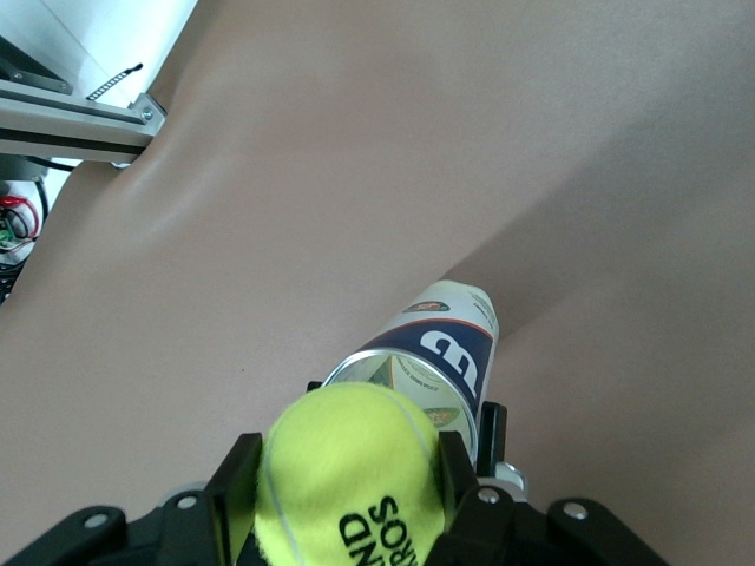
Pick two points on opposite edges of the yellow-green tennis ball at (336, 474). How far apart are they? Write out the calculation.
True span ≈ 5.5 cm
Opposite edges: (258, 474), (437, 474)
Span in pixels = 437 − 258 = 179 px
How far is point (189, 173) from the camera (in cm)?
44.7
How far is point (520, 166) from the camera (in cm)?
36.3
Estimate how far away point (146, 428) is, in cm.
53.0
